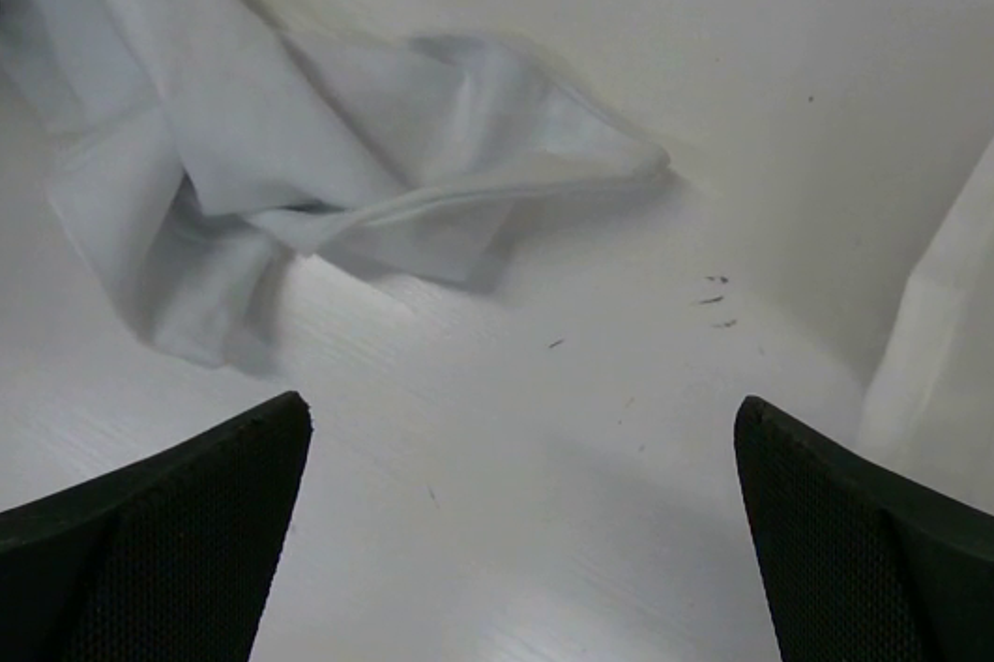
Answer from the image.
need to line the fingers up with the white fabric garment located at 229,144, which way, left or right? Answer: left
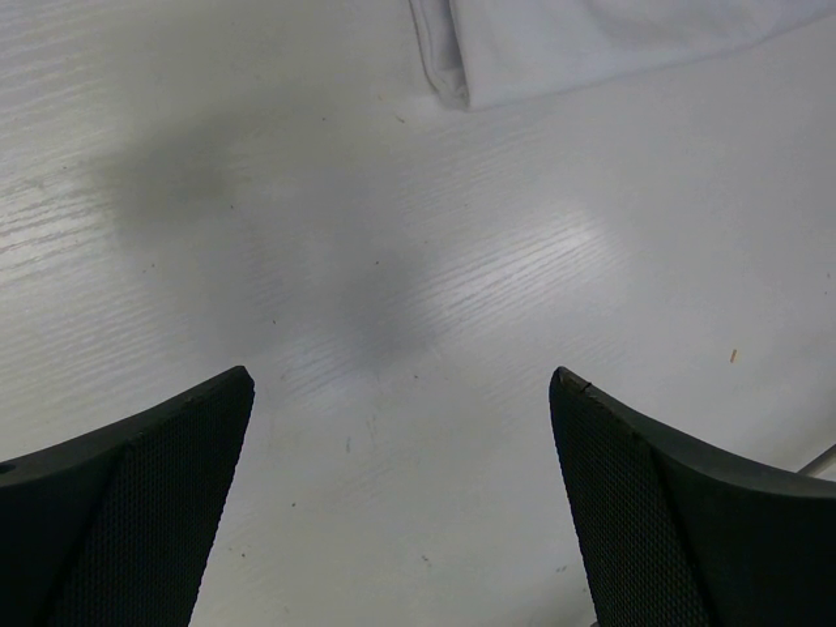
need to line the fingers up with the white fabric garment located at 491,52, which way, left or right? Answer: right
